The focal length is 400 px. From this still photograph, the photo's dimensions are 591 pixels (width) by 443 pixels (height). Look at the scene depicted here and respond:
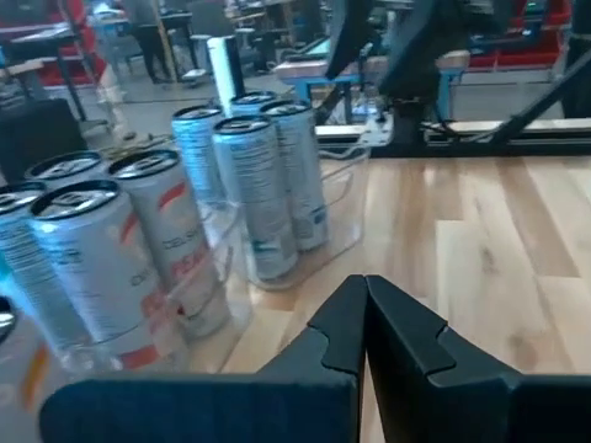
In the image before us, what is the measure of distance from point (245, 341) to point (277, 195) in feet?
0.45

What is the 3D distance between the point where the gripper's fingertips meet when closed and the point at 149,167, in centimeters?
24.4

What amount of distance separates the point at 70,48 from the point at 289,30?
224.8 centimetres

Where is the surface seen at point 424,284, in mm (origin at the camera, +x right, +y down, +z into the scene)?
(126, 62, 379)

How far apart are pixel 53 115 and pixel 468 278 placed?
3669 millimetres

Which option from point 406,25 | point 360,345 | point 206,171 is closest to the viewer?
point 360,345

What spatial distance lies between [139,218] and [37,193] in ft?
0.21

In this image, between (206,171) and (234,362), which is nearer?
(234,362)

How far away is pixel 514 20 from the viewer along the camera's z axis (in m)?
0.29

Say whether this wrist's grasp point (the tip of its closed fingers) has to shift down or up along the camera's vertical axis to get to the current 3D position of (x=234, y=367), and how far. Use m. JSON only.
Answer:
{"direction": "down", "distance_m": 0.099}

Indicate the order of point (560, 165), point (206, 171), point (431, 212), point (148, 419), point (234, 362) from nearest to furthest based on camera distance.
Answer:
point (148, 419) < point (234, 362) < point (206, 171) < point (431, 212) < point (560, 165)

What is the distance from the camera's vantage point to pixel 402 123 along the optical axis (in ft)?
2.14

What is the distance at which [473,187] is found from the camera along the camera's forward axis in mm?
533

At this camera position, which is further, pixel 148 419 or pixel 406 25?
pixel 406 25

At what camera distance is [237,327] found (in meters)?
0.37

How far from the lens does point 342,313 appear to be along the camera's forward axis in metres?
0.08

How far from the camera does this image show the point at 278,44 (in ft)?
14.99

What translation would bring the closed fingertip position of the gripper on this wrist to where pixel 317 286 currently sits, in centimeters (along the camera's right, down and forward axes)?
(0.2, 4.5, 29.5)

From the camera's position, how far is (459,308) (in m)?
0.34

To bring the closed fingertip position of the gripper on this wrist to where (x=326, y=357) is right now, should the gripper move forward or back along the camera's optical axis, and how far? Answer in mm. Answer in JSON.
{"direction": "back", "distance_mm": 46}

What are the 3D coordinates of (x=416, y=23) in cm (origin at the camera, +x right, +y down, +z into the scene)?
(9.1, -14.8, 29.2)

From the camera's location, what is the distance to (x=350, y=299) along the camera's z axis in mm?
86

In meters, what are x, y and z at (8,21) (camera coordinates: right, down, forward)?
(-2.483, -1.740, 3.708)

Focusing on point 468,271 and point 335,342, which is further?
point 468,271

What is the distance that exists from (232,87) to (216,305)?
7.916ft

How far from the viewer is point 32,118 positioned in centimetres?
315.7
